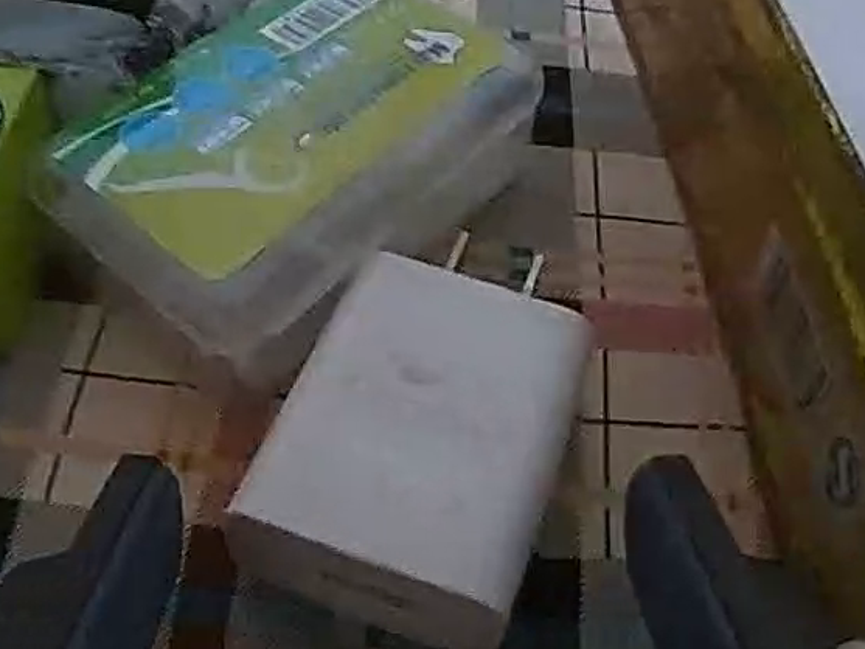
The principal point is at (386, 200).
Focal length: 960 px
<question>In cm, what is the displacement from the camera's optical center to the white charger? Use the axes x right, y down, z forward.</question>
<answer>(0.2, 2.7, 11.8)</answer>
